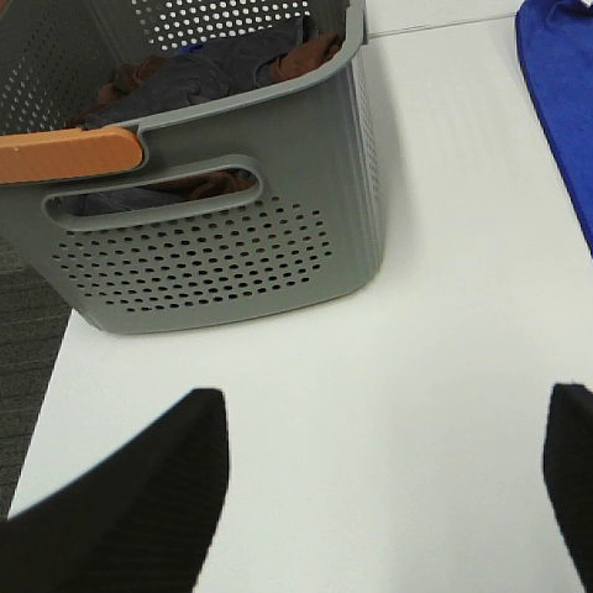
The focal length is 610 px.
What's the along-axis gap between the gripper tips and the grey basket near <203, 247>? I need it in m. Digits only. 0.261
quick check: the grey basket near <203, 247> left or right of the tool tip left
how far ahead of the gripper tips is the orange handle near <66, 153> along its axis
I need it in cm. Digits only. 20.5
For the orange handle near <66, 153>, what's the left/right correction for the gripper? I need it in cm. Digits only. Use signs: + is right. -15.4
